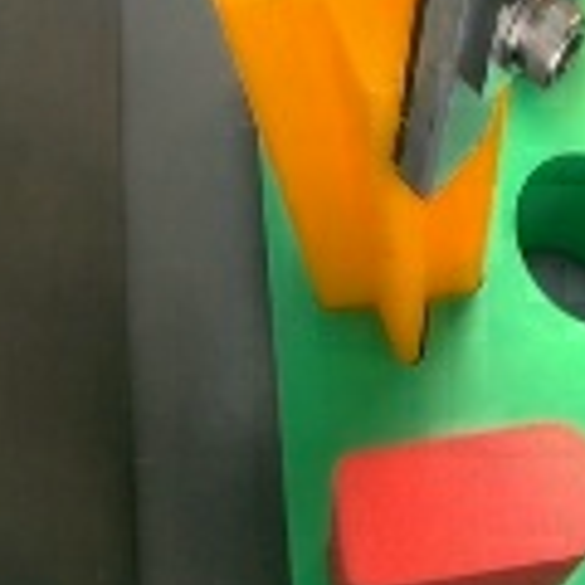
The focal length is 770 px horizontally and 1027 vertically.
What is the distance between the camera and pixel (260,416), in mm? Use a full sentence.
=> The depth of pixel (260,416) is 295 millimetres.
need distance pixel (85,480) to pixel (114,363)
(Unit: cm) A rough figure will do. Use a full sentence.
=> The real-world distance between pixel (85,480) and pixel (114,363) is approximately 4 centimetres.
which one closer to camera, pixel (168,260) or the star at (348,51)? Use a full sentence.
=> The nearer to the camera, of pixel (168,260) and the star at (348,51), is the star at (348,51).
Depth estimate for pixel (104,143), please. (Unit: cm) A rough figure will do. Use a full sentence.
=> Pixel (104,143) lies at roughly 32 centimetres from the camera.
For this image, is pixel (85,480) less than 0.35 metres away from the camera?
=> Yes.
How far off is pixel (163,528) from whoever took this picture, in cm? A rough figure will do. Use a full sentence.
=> Pixel (163,528) appears at a camera distance of 28 centimetres.
